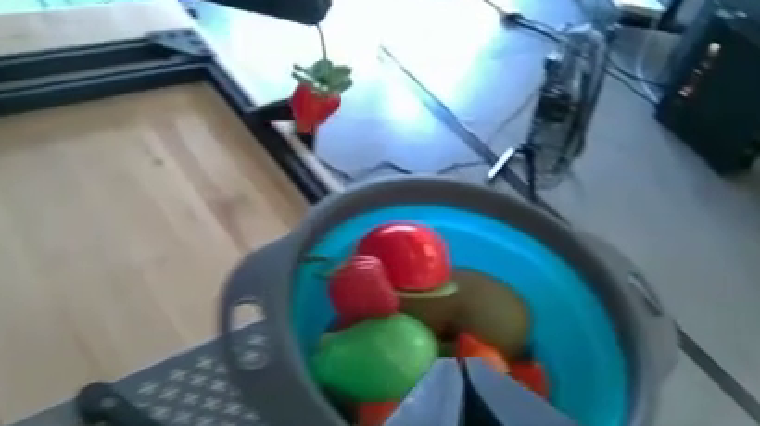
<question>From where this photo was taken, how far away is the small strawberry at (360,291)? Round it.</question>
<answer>11 in</answer>
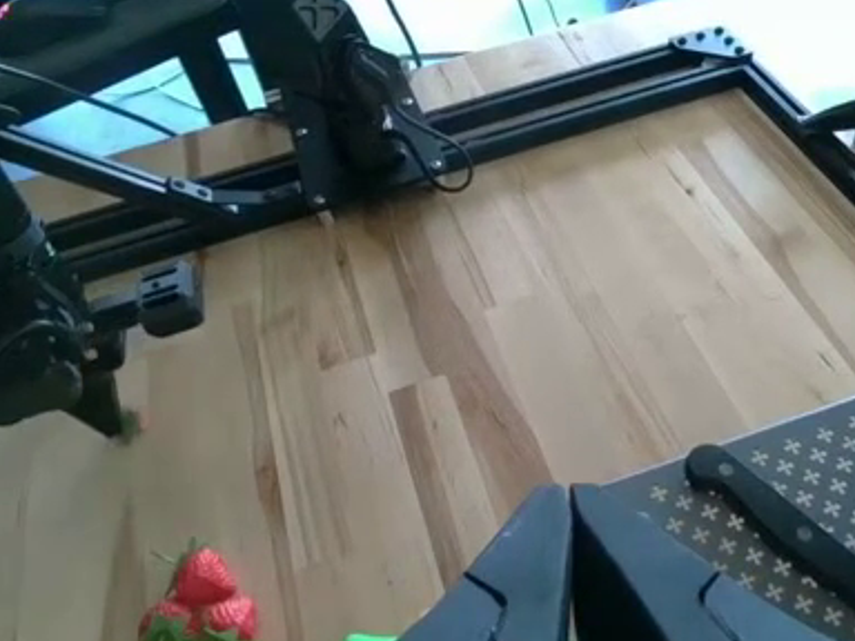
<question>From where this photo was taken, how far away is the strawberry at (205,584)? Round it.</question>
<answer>17 in</answer>
